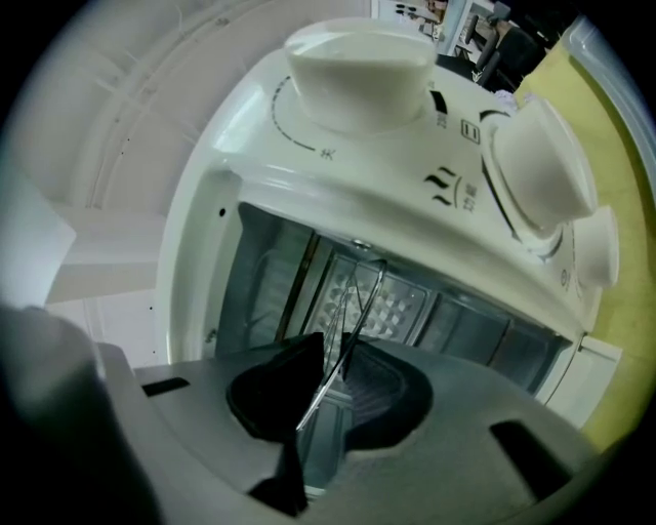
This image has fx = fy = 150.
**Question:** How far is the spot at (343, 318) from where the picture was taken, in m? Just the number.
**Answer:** 0.289

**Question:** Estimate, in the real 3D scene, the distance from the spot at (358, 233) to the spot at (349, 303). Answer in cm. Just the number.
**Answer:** 26.3

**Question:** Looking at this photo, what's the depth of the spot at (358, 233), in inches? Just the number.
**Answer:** 1.7

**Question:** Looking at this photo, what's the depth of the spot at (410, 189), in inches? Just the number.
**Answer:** 1.2

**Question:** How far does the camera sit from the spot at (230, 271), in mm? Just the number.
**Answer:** 54

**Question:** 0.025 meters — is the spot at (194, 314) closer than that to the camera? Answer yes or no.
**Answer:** No

